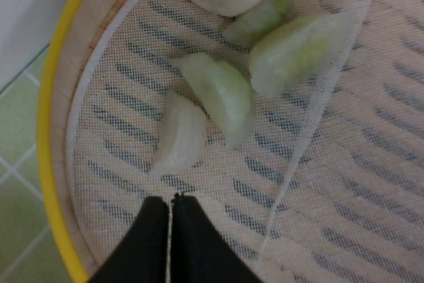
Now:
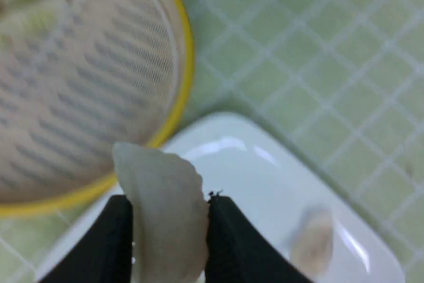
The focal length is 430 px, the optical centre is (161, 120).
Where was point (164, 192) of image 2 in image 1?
moved
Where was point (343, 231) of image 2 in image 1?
out of view
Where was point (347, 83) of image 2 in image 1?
out of view
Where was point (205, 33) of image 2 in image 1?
out of view
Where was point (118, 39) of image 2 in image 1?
[423, 73]
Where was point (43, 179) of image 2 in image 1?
out of view
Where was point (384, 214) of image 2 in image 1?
out of view
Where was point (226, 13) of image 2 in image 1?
out of view
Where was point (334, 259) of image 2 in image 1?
out of view
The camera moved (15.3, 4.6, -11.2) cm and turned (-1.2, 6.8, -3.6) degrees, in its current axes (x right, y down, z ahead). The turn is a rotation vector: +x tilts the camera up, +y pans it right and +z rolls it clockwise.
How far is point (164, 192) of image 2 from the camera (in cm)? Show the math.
Same point in image 1: it moved, so can't triangulate
Estimated depth ≈ 11.4 cm
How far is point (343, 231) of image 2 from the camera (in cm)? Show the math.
Same point in image 1: out of view, so can't triangulate
Estimated depth ≈ 35.9 cm
